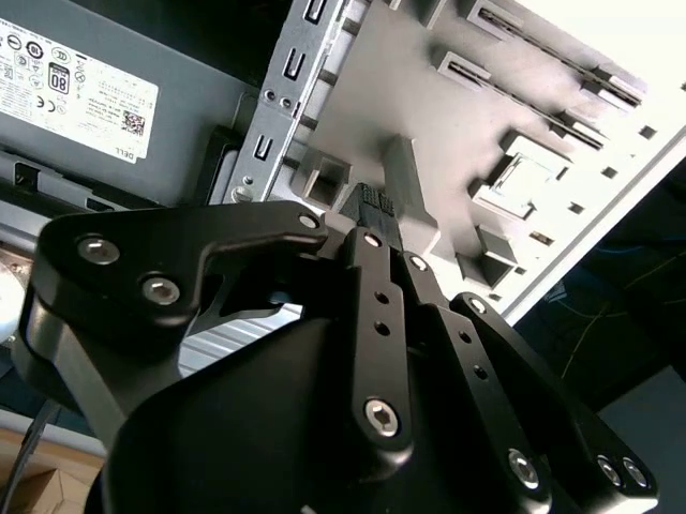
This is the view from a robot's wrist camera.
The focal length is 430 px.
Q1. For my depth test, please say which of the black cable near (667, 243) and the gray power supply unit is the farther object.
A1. The black cable lies farther out.

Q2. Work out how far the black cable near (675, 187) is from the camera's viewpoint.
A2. About 1.178 meters from the camera.

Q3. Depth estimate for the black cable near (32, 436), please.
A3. 0.583 meters or so.

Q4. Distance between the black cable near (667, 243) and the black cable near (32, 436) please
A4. I'd say 1.395 meters.

